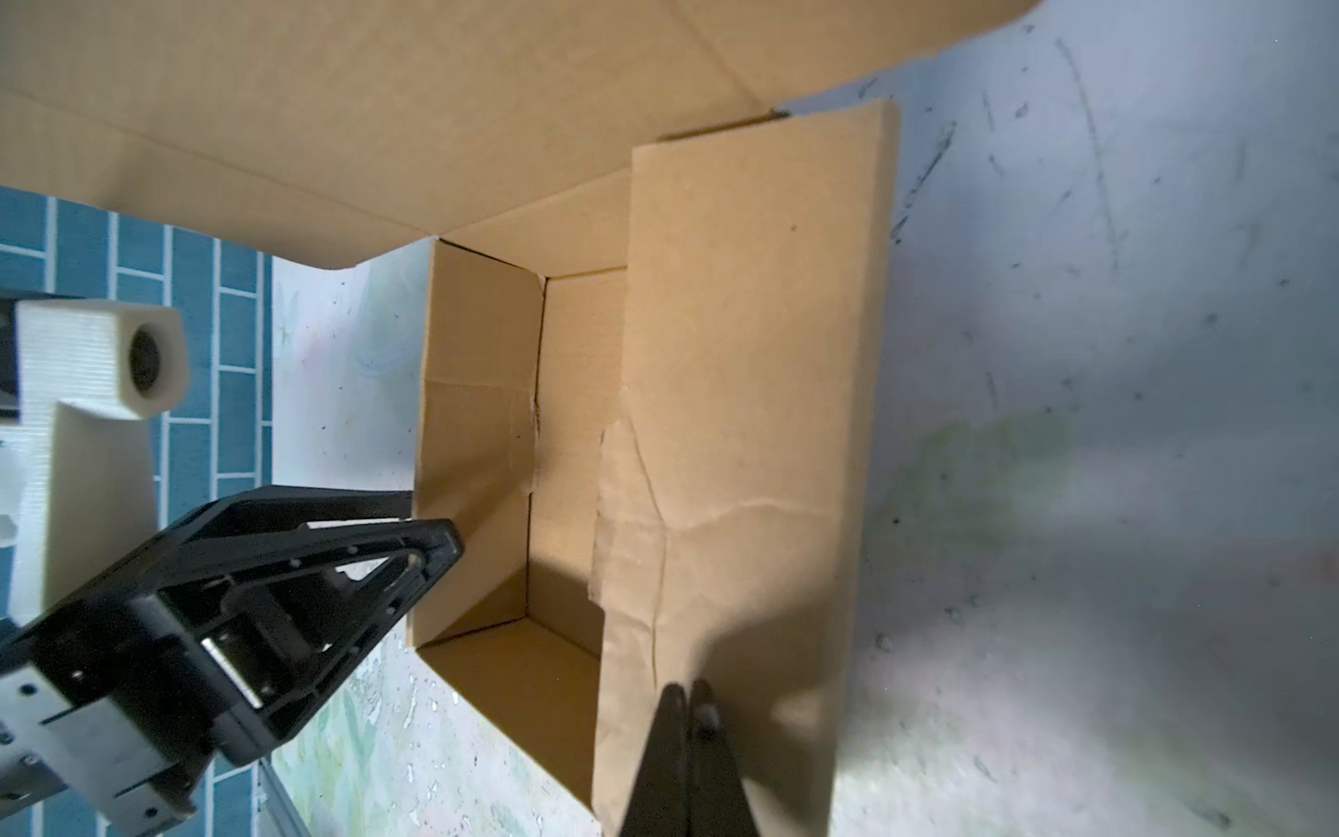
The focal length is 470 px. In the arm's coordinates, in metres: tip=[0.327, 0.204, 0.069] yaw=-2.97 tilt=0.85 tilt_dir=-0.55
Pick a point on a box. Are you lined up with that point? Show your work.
Box: pixel (662, 228)
Spot straight below the gripper: (805, 629)
Offset right in the image ≈ 0.001 m
Offset up in the image ≈ 0.089 m
Image right, in the arm's axes = (cos(yaw), sin(yaw)) = (cos(-2.97), sin(-2.97)) = (-0.985, -0.171)
Image up, in the arm's axes = (-sin(yaw), cos(yaw)) = (0.171, -0.985)
Move = offset right × image right + offset up × image up = 0.001 × (-0.985, -0.171) + 0.089 × (0.171, -0.985) = (0.014, -0.088) m
New position = tip + move = (0.327, 0.204) + (0.014, -0.088) = (0.341, 0.116) m
Distance to move = √(0.014² + (-0.088)²) = 0.089 m
Lined up (within 0.02 m)? 0.089 ≥ 0.02, so no
